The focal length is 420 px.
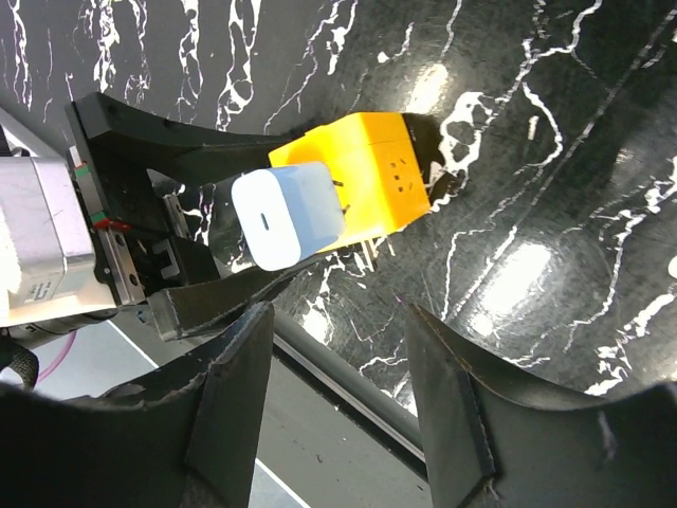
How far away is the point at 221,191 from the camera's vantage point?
32.3cm

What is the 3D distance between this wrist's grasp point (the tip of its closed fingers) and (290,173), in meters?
0.065

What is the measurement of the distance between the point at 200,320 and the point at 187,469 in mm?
124

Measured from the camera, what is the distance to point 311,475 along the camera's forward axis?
0.363 m

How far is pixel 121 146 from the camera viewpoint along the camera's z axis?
0.201 meters

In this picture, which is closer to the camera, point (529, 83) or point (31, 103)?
point (529, 83)

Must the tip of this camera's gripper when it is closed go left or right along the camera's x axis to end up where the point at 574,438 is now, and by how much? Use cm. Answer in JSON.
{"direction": "right", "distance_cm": 2.8}

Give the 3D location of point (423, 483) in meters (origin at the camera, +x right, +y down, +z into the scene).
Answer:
(0.060, 0.168, 0.307)

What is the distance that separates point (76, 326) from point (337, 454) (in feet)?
0.730

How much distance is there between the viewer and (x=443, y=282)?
0.254 metres

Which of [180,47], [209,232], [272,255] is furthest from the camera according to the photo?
[209,232]

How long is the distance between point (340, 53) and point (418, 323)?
7.42 inches

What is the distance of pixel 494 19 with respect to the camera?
20.1 cm

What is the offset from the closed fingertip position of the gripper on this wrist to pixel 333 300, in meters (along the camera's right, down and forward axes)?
(-0.005, 0.011, 0.151)

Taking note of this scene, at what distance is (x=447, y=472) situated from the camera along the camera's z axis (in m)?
0.089

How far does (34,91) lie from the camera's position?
408 millimetres

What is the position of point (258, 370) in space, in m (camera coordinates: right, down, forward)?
(-0.025, 0.034, 0.124)

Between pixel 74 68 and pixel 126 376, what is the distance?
326 mm

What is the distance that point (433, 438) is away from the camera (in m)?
0.103

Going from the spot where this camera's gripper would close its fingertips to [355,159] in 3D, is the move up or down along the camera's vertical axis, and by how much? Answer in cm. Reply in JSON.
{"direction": "up", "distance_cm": 6.5}

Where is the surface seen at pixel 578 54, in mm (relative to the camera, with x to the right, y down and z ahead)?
(109, -94, 189)

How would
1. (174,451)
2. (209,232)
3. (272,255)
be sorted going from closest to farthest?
(174,451)
(272,255)
(209,232)

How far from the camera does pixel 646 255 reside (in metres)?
0.198

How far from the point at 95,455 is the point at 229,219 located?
289 mm

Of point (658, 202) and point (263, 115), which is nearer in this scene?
point (658, 202)

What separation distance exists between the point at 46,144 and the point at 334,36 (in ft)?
1.163

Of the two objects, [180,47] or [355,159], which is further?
[180,47]
